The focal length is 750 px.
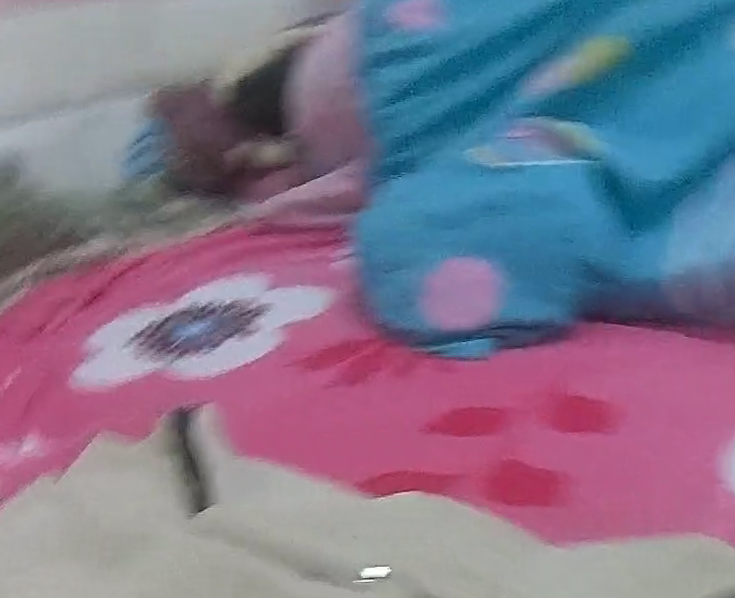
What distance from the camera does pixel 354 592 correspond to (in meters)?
0.265

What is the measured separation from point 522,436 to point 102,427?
30.4 cm

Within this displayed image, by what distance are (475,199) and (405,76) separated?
0.302m

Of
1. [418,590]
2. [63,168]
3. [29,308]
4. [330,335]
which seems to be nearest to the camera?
[418,590]

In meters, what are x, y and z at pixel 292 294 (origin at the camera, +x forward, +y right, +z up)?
(0.771, -0.076, 0.006)

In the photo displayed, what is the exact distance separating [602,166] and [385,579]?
455 millimetres

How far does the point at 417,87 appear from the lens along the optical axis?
85.6cm

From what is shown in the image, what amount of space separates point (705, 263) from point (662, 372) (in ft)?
0.321

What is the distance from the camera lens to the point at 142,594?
28.0 centimetres

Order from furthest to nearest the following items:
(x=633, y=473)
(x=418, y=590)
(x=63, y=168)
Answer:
1. (x=63, y=168)
2. (x=633, y=473)
3. (x=418, y=590)

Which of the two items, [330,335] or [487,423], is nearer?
[487,423]

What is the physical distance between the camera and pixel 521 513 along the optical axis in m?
0.374

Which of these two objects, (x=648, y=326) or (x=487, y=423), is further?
(x=648, y=326)

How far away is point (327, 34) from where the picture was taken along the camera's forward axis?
106.0 cm

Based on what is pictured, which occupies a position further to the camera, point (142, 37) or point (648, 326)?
point (142, 37)

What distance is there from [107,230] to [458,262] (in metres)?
0.660

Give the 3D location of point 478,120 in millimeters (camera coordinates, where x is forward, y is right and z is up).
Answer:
(825, 116, 201)

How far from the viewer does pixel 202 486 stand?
1.131 ft

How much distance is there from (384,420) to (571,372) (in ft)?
0.462

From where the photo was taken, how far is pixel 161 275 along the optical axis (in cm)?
91.4

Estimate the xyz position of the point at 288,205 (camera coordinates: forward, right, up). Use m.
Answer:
(1.029, -0.109, 0.128)

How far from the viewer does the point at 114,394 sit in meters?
0.594

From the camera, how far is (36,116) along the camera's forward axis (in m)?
1.212
